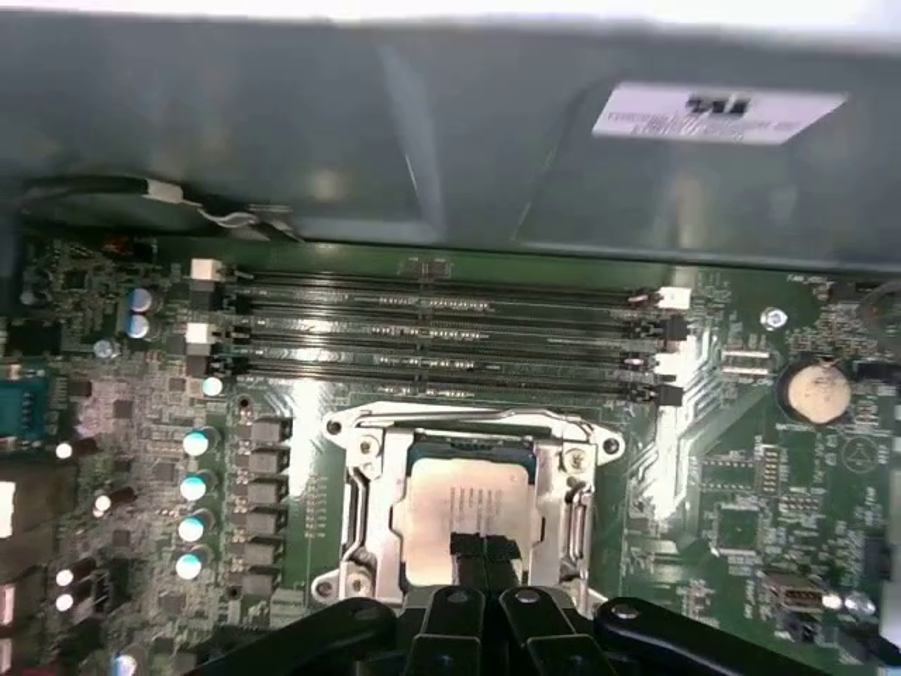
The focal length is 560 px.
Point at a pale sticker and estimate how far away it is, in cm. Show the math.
Pixel: (642, 109)
Edges: (604, 108), (816, 120)
Size in pixels = √((816 − 604)² + (120 − 108)²) = 212 px
Physical size ≈ 3.0 cm
Depth = focal length × physical size / size in pixels = 560 × 3.0 / 212 = 7.9 cm
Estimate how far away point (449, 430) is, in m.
0.189
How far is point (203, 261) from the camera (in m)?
0.176
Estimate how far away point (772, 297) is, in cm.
19.0
